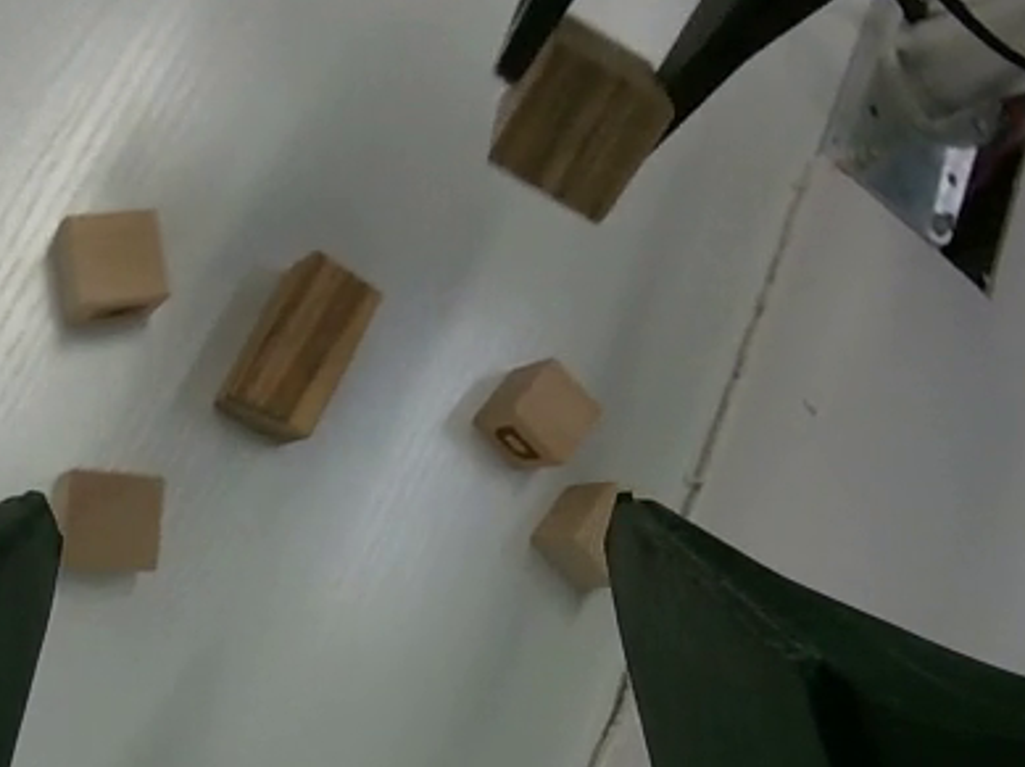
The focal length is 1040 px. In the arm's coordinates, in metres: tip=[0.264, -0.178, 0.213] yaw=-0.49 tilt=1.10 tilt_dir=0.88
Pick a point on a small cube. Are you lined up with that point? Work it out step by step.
Small cube: at (109, 515)
Where the gripper would land, going straight down: (136, 570)
Offset right in the image ~ -0.008 m
Offset up in the image ~ 0.017 m
Image right, in the arm's axes = (cos(yaw), sin(yaw)) = (cos(-0.49), sin(-0.49)) = (0.882, -0.471)
Image up, in the arm's axes = (-sin(yaw), cos(yaw)) = (0.471, 0.882)
Move = offset right * image right + offset up * image up = -0.008 * (0.882, -0.471) + 0.017 * (0.471, 0.882) = (0.001, 0.019) m
Goal = tip + move = (0.264, -0.178) + (0.001, 0.019) = (0.265, -0.159) m
Length of the move = sqrt(0.001**2 + 0.019**2) = 0.019 m
Lined up (within 0.02 m)? 0.019 < 0.02, so yes
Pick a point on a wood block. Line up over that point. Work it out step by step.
Wood block: at (588, 109)
Where the gripper would land, going straight down: (136, 570)
Offset right in the image ~ 0.069 m
Offset up in the image ~ 0.091 m
Image right, in the arm's axes = (cos(yaw), sin(yaw)) = (cos(-0.49), sin(-0.49)) = (0.882, -0.471)
Image up, in the arm's axes = (-sin(yaw), cos(yaw)) = (0.471, 0.882)
Move = offset right * image right + offset up * image up = 0.069 * (0.882, -0.471) + 0.091 * (0.471, 0.882) = (0.104, 0.048) m
Goal = tip + move = (0.264, -0.178) + (0.104, 0.048) = (0.368, -0.130) m
Length of the move = sqrt(0.104**2 + 0.048**2) = 0.115 m
Lined up to begin with (within 0.02 m)? 0.115 >= 0.02, so no
